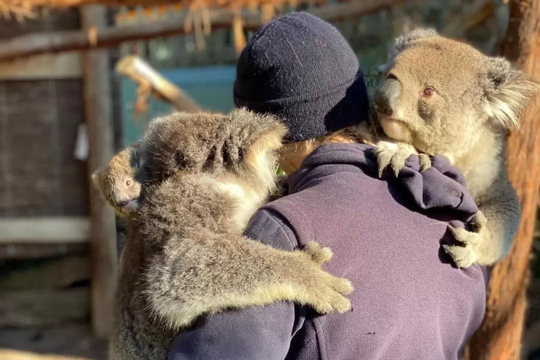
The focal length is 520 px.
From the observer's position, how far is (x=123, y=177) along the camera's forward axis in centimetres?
147

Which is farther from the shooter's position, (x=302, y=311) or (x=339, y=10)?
(x=339, y=10)

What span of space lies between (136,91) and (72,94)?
2.08ft

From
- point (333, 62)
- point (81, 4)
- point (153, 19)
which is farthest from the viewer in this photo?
point (153, 19)

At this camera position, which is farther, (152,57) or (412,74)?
(152,57)

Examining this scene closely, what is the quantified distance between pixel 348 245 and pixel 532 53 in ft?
5.02

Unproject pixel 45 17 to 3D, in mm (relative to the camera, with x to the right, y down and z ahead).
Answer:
(-2097, -1522, 4891)

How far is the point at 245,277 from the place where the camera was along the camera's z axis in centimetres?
119

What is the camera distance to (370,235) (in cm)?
112

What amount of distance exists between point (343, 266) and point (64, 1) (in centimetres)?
270

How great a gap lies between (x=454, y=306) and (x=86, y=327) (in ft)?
15.8

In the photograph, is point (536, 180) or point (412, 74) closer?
point (412, 74)

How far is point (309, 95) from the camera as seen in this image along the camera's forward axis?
58.0 inches

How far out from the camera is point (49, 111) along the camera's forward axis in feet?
16.5

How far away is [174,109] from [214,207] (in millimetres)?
2994

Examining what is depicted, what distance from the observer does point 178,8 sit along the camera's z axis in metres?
4.06

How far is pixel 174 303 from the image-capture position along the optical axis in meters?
1.20

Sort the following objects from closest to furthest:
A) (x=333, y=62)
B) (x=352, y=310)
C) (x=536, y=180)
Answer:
(x=352, y=310) < (x=333, y=62) < (x=536, y=180)

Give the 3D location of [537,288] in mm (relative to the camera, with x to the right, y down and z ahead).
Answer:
(2257, 913, 4410)

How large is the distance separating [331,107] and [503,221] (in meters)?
0.82

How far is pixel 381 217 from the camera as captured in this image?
1.15 m

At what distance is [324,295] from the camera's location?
111 cm

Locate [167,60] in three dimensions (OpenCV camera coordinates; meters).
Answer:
(-0.97, -1.13, 4.96)
